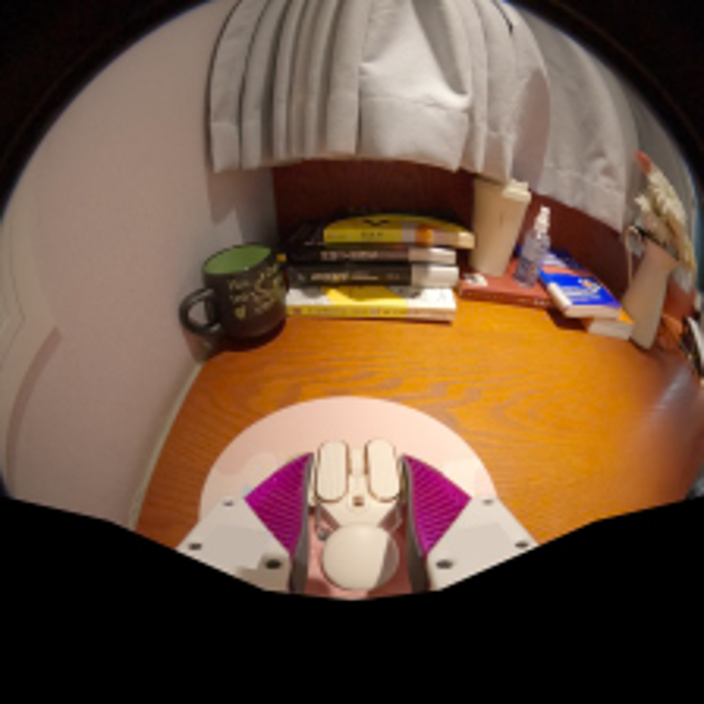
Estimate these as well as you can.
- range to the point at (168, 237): 20.4 cm
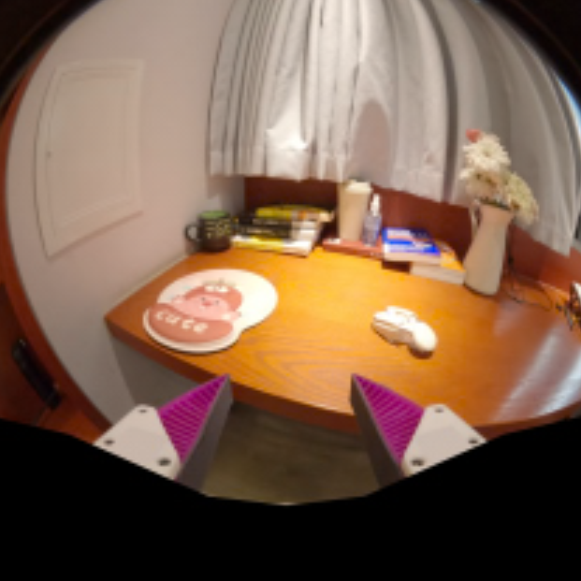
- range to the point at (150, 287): 46.8 cm
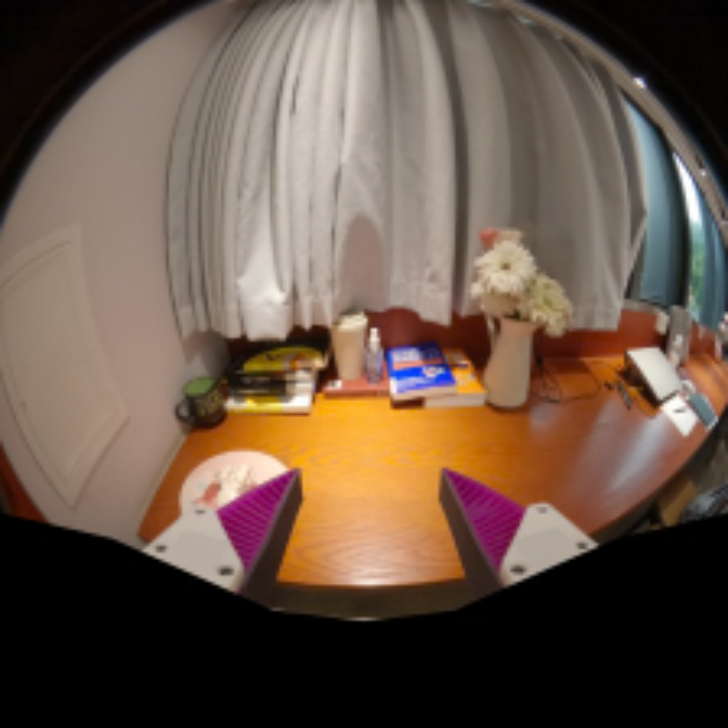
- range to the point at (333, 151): 42.0 cm
